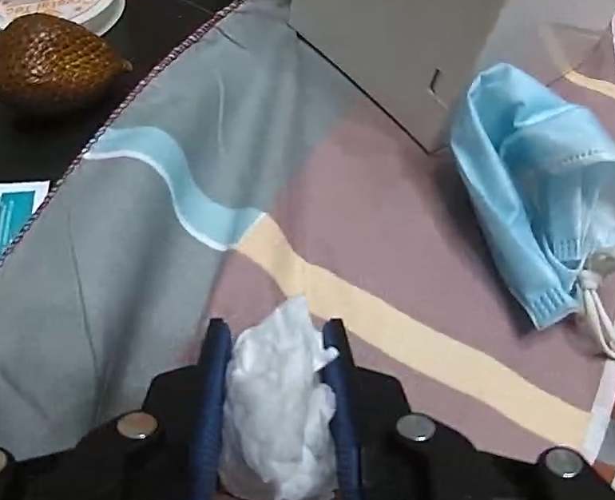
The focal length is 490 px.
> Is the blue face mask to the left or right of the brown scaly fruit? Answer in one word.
Right
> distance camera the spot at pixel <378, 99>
7.6 inches
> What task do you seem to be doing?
Picking up a crumpled tissue
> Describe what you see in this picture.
A gripper holds a crumpled white tissue above a grey and mauve patterned cloth, with a blue face mask, a grey box-like object and a brown scaly fruit nearby.
